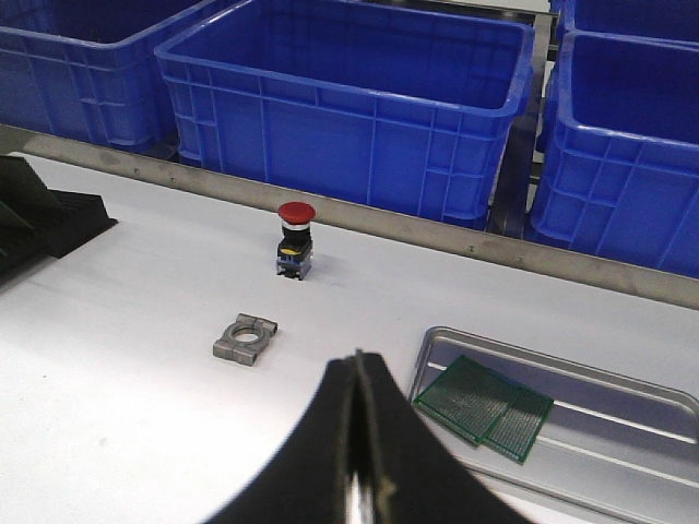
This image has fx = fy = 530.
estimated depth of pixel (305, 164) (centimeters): 65
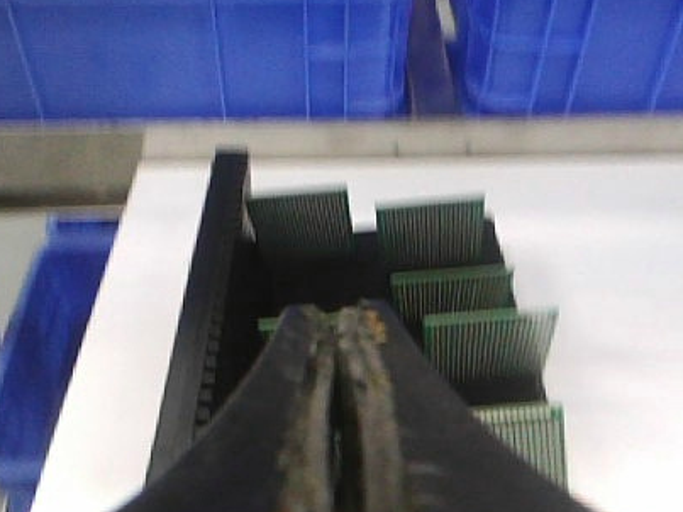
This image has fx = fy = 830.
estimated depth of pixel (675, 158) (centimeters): 65
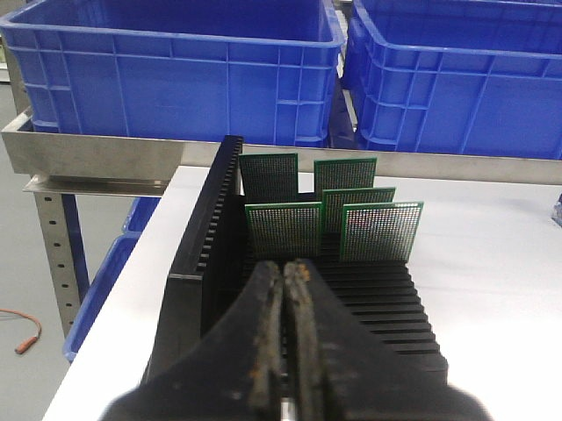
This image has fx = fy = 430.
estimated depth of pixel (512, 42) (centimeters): 79
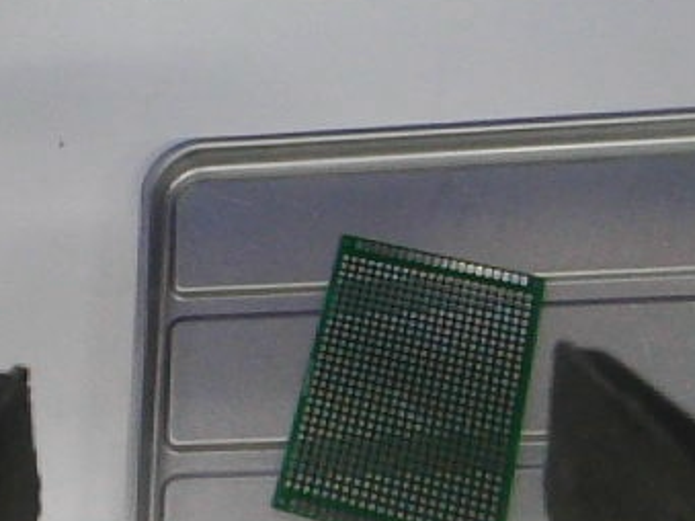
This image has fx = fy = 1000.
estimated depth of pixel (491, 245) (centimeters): 29
